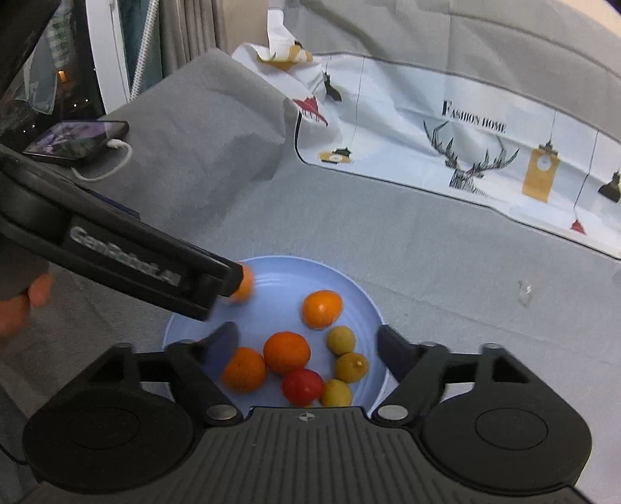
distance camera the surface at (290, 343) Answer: 0.235 m
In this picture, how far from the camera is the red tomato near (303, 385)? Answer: 0.216 m
